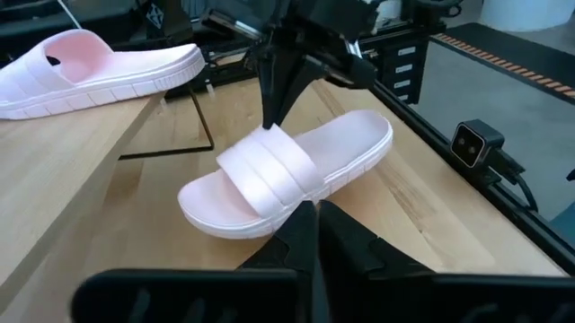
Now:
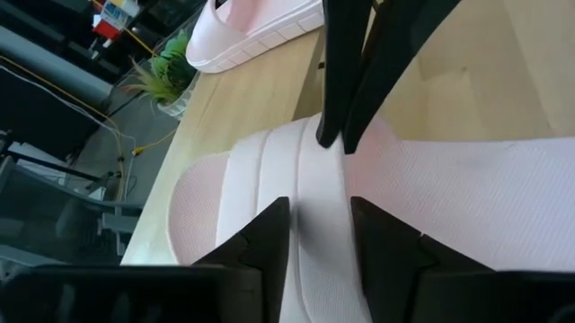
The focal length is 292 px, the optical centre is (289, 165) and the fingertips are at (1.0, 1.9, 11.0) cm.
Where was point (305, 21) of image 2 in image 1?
[140, 86]
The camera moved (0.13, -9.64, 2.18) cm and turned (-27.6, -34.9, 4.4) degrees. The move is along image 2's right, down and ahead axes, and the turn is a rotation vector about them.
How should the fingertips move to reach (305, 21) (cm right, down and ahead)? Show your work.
Same point in image 1: (140, 86)
Lens distortion: small
Without the rotation = (140, 86) rotated by (27.6, 34.9, -4.4) degrees = (307, -75)
Parallax in y = -75 − 21 = -96 px
Pixels from centre = -75 − 165 = -240 px
Depth = (focal length × move down − pixels from centre × move ahead) / parallax = (292 × (-9.64) − (-240) × 2.18) / (-96) = (-2814.88 − (-523.2)) / (-96) = -2291.68 / (-96) = 23.9 cm
Right of the camera = (x − centre x) × depth / focal length = (305 − 289) × 23.9 / 292 = 1.3 cm
Down from the camera = (y − centre y) × depth / focal length = (21 − 165) × 23.9 / 292 = -11.8 cm
Offset = (right, down, depth) − fingertips = (1.3, -11.8, 23.9) − (1.0, 1.9, 11.0) = (0.3, -13.7, 12.9) cm
Between the fingers? no
